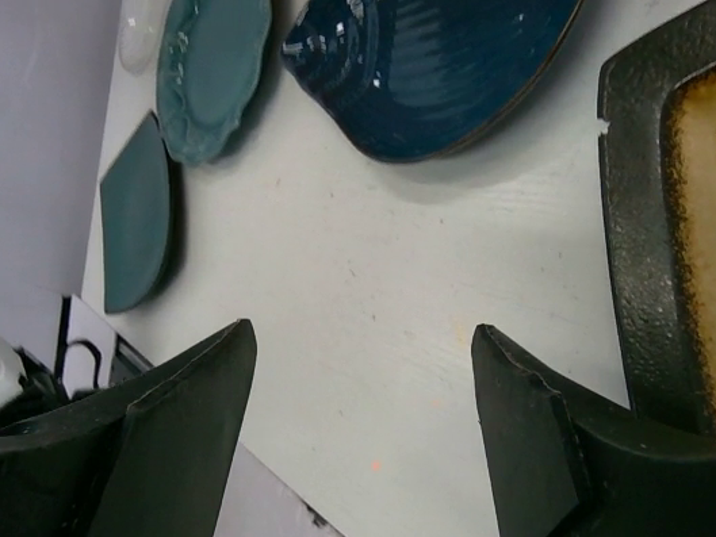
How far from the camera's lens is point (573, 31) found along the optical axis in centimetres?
23.0

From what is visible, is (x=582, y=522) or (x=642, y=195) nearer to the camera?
(x=582, y=522)

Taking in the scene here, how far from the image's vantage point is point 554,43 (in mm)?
204

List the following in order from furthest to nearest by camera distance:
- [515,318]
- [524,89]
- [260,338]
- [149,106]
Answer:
[149,106], [260,338], [515,318], [524,89]

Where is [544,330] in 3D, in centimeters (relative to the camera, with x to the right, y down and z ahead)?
(8.2, 2.7, 22.9)

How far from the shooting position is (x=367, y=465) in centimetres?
30.6

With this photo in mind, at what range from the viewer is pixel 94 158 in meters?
0.769

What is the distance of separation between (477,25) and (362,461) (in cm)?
24.6

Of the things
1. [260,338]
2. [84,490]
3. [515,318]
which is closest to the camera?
[84,490]

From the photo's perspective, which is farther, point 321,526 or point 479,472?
point 321,526

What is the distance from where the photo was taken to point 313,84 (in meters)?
0.330

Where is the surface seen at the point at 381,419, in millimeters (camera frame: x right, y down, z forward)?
(13, 86, 301)

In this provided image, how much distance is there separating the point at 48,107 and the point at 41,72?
0.044m

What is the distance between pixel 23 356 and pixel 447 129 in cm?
43.8

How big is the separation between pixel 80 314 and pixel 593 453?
0.792 meters

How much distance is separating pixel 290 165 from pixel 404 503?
0.786 ft

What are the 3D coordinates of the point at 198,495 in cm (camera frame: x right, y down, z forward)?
(-3.2, 4.6, 10.7)

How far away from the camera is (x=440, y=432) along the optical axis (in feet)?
0.879

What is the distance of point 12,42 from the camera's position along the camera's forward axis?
26.98 inches

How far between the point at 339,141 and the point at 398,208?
0.076 m

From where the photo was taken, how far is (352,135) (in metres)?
0.294

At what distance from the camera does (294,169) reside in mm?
384
